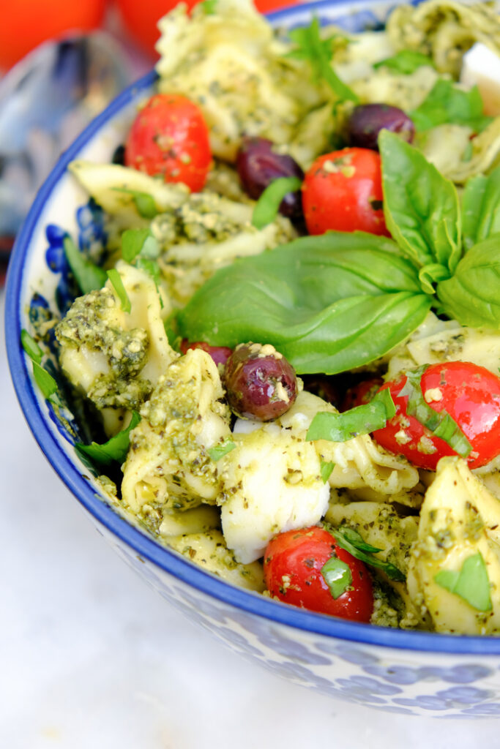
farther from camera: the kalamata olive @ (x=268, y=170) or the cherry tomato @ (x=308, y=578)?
The kalamata olive, it's more distant.

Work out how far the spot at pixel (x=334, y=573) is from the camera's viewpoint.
Looks like 224 mm.

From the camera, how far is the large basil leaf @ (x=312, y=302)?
Roughly 256 mm from the viewpoint.

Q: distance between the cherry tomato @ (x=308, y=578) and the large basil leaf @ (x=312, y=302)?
My estimate is 64 mm.

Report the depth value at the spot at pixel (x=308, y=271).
Around 259 mm.

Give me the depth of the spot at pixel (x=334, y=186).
The depth is 272 mm.

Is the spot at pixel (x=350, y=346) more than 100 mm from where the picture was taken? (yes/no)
yes

